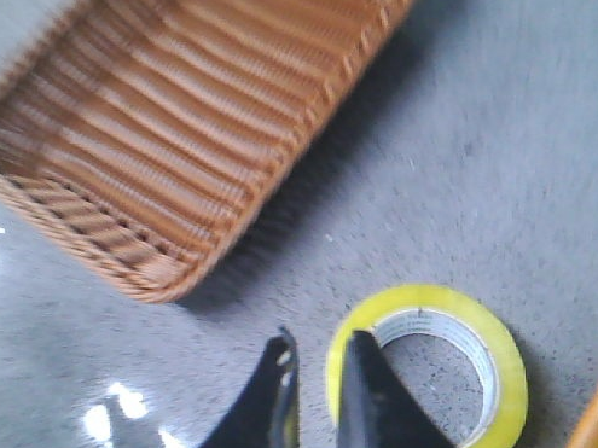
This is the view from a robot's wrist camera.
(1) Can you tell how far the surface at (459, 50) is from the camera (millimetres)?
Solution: 483 mm
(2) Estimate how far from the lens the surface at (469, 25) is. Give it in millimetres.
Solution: 492 mm
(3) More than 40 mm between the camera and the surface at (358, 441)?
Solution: yes
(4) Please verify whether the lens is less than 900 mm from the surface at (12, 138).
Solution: yes
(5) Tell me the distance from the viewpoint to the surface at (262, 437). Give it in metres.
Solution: 0.079 m
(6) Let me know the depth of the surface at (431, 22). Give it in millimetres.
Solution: 499 mm
